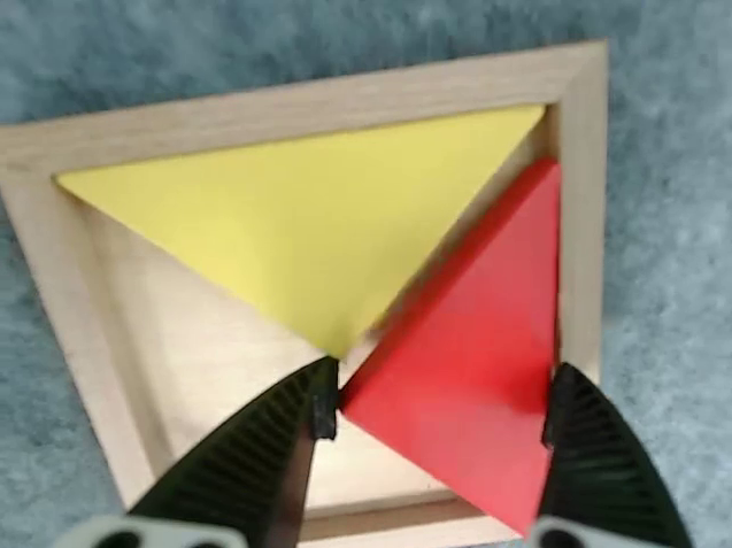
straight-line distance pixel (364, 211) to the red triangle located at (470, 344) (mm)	37
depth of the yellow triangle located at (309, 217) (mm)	107
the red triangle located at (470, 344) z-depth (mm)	113
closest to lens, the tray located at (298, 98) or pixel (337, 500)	tray located at (298, 98)
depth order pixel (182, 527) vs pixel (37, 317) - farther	pixel (37, 317)
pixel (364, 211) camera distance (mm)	107
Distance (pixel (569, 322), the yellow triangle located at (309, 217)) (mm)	63
